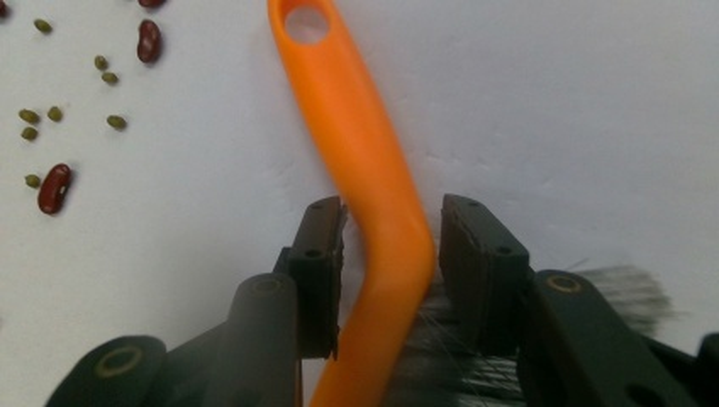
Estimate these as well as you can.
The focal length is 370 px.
**Question:** For this image, determine the depth of point (375, 55). Report lengths in cm. Digits only.
**Answer:** 13.0

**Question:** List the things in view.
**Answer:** A brush with an orange handle and dark bristles, some dark red beans, some small green beans, and black gripper jaws on a white surface.

**Question:** What's the distance to the brush handle at (373, 170) from the camera position? Report lengths in cm. Digits only.
**Answer:** 9.0

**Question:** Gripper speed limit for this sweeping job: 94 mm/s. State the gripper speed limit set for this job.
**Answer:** 94 mm/s

**Question:** How far do you reckon point (33, 221) is from the brush handle at (373, 170)? Report lengths in cm. Digits only.
**Answer:** 12.1

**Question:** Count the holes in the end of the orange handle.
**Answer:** There is one hole in the end of the orange handle.

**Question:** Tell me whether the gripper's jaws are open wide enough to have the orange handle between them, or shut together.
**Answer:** Open, around the handle

